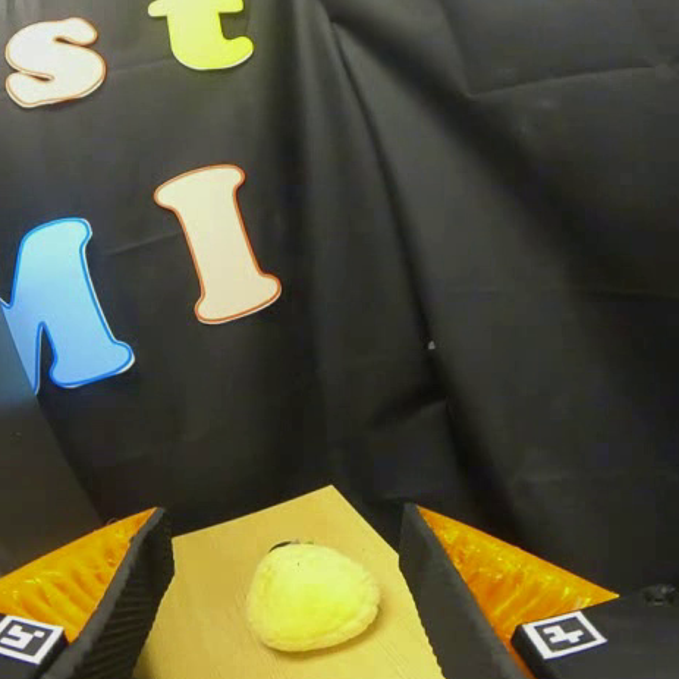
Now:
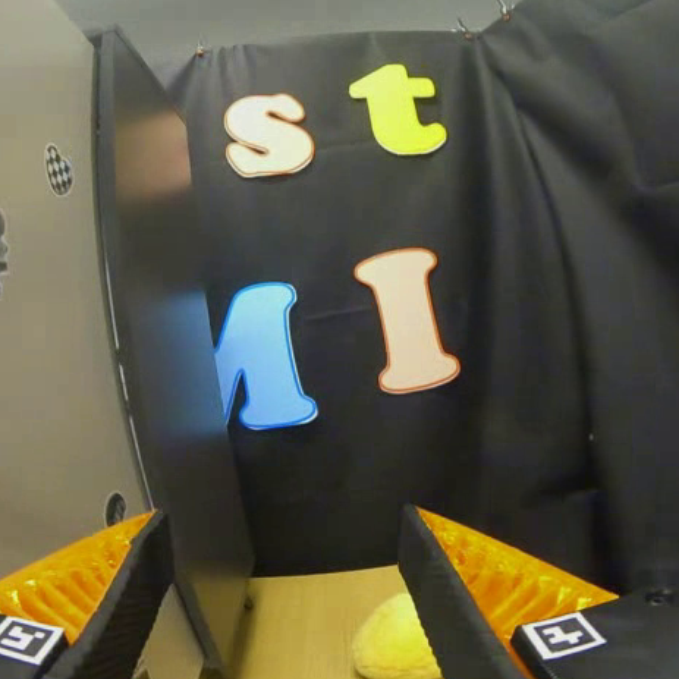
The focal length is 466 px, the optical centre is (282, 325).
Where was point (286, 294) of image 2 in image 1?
[80, 229]
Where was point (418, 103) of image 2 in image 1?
[224, 18]
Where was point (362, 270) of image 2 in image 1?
[163, 194]
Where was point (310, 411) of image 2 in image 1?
[126, 357]
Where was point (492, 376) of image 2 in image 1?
[317, 293]
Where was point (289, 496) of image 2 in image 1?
[126, 453]
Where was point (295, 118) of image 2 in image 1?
[86, 41]
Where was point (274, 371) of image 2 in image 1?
[79, 319]
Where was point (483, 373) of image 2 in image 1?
[307, 291]
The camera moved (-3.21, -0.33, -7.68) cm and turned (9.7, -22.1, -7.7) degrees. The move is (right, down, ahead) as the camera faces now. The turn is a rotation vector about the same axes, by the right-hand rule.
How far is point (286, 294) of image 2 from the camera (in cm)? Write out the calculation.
Match in image 1: (80, 229)
Lens distortion: too large to triangulate
Depth: about 88.6 cm
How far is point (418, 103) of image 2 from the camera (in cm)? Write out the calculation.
Match in image 1: (224, 18)
Lens distortion: too large to triangulate
Depth: about 93.9 cm
